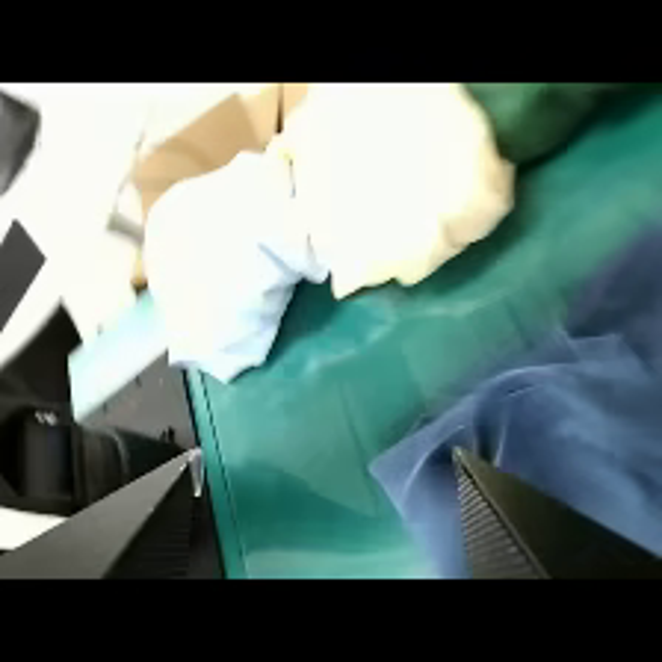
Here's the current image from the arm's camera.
Prompt: am i right that the point at <592, 161> is further from camera than the point at <69, 551>
Response: yes

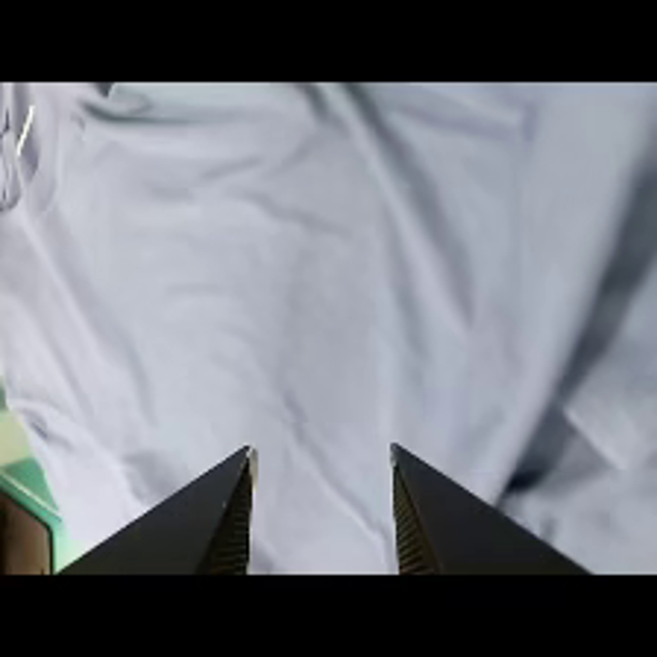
Prompt: am i right that the point at <277, 277> is further from camera than the point at <626, 350>
Response: yes

